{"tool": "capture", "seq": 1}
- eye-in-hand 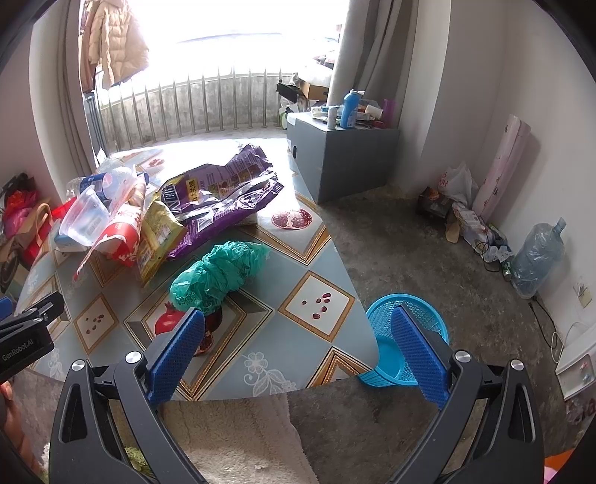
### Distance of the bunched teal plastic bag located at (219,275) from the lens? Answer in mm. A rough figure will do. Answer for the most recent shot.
Approximately 225 mm.

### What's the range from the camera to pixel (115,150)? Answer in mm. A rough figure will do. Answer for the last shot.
1499 mm from the camera.

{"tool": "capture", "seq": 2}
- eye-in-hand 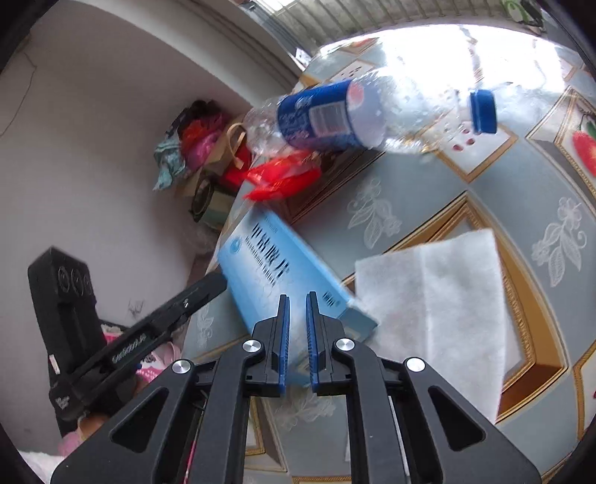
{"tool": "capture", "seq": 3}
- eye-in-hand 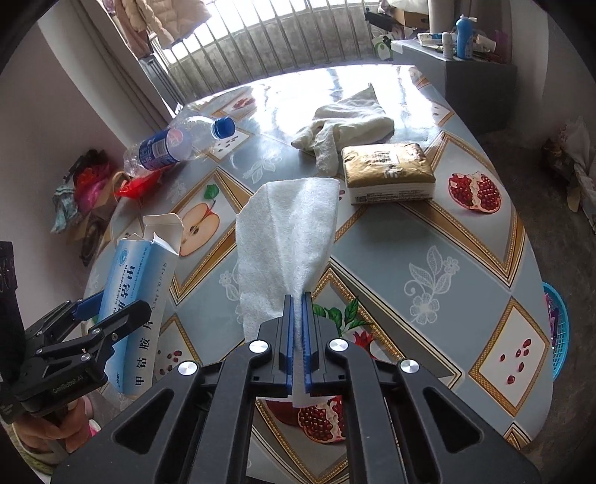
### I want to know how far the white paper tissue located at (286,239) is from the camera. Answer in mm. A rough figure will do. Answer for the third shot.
137 mm, roughly.

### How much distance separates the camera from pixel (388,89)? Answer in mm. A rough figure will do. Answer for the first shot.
I'd say 1131 mm.

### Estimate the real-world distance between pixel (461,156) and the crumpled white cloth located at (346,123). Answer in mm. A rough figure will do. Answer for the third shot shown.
Around 131 mm.

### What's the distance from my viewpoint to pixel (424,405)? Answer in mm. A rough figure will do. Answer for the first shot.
Maybe 514 mm.

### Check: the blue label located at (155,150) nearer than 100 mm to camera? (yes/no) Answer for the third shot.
No

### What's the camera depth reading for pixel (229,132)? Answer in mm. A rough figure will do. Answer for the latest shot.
The depth is 275 mm.

